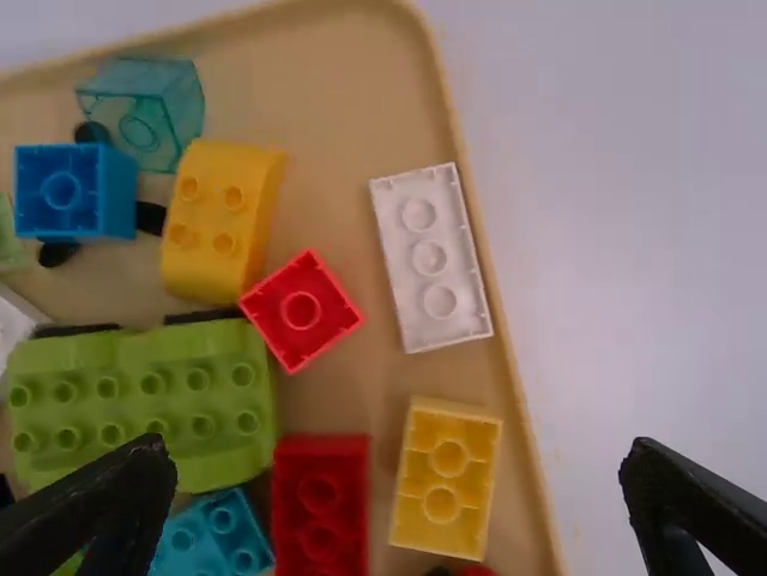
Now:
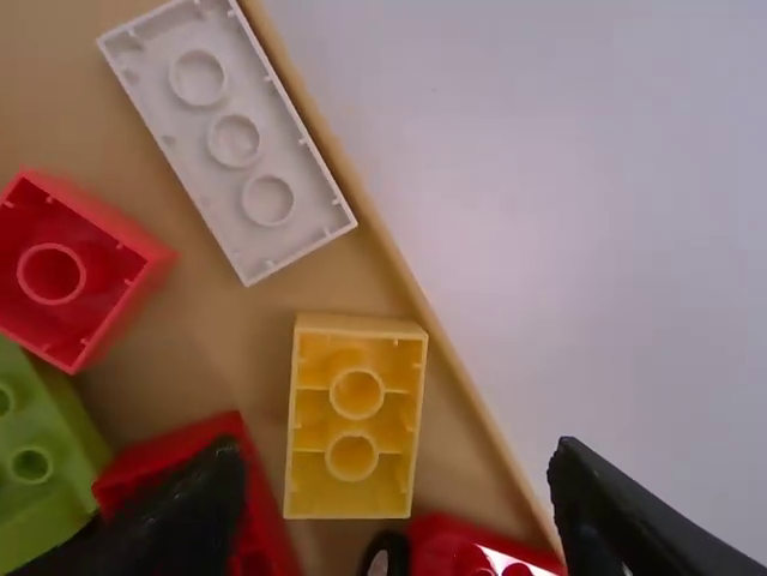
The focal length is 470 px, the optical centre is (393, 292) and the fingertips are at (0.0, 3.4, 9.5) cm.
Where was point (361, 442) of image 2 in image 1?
[448, 495]
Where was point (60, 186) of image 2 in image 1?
[324, 262]
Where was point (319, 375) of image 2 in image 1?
[423, 441]
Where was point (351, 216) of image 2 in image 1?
[490, 327]
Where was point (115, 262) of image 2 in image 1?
[337, 315]
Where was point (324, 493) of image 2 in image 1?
[418, 530]
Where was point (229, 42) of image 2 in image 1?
[445, 199]
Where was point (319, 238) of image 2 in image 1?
[465, 336]
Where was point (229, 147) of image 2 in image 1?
[425, 262]
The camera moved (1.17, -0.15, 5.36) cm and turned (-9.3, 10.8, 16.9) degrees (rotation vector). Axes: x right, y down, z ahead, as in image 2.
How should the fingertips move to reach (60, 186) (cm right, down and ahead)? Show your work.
Same point in image 1: (324, 262)
Lens distortion: small
With the camera's turn undone = (324, 262) rotated by (9.3, -10.8, -16.9) degrees = (210, 218)
Shift in x = 210 − 60 = 150 px
Pixels from centre = 210 − 393 = -183 px
Depth = (focal length × move right − pixels from centre × move ahead) ÷ shift = (470 × 1.17 − (-183) × 5.36) ÷ 150 = (549.9 − (-980.88)) ÷ 150 = 1530.78 ÷ 150 = 10.2 cm
Right of the camera = (x − centre x) × depth ÷ focal length = (60 − 393) × 10.2 ÷ 470 = -7.2 cm
Down from the camera = (y − centre y) × depth ÷ focal length = (186 − 292) × 10.2 ÷ 470 = -2.3 cm
Offset = (right, down, depth) − fingertips = (-7.2, -2.3, 10.2) − (0.0, 3.4, 9.5) = (-7.2, -5.7, 0.7) cm
Would closing now pinch that exact spot? no
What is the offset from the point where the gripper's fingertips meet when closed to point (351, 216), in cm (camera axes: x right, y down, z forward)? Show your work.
Same point in image 1: (490, 327)
Lens distortion: small
With the camera's turn undone = (490, 327) rotated by (9.3, -10.8, -16.9) degrees = (396, 235)
Shift in x = 396 − 351 = 45 px
Pixels from centre = 396 − 393 = 3 px
Depth = (focal length × move right − pixels from centre × move ahead) ÷ shift = (470 × 1.17 − 3 × 5.36) ÷ 45 = (549.9 − 16.08) ÷ 45 = 533.82 ÷ 45 = 11.9 cm
Right of the camera = (x − centre x) × depth ÷ focal length = (351 − 393) × 11.9 ÷ 470 = -1.1 cm
Down from the camera = (y − centre y) × depth ÷ focal length = (216 − 292) × 11.9 ÷ 470 = -1.9 cm
Offset = (right, down, depth) − fingertips = (-1.1, -1.9, 11.9) − (0.0, 3.4, 9.5) = (-1.1, -5.3, 2.4) cm
Would closing now pinch that exact spot? no
